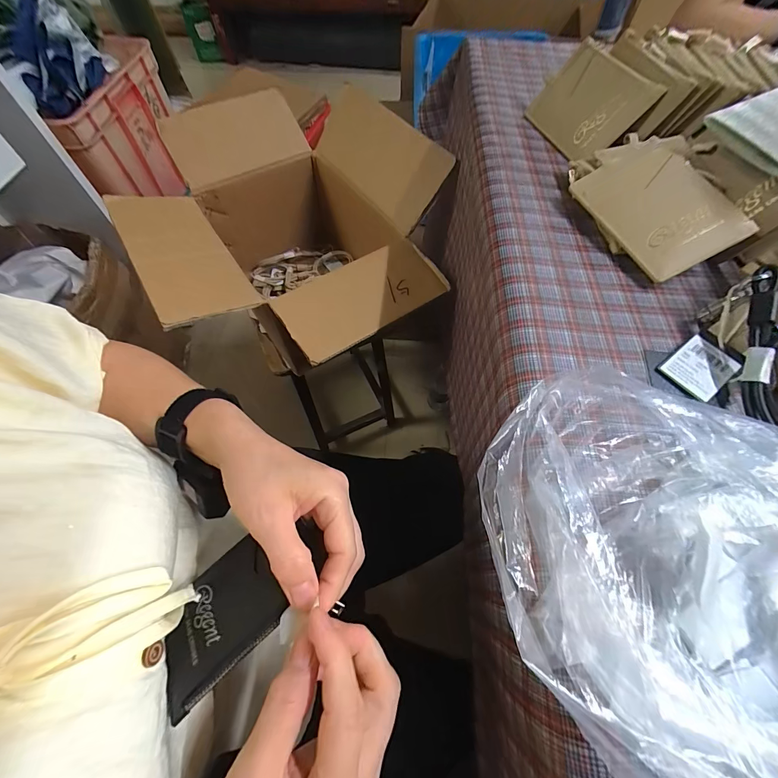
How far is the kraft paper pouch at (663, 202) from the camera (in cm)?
26.8
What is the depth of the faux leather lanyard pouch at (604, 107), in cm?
33.1
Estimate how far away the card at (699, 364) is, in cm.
21.9
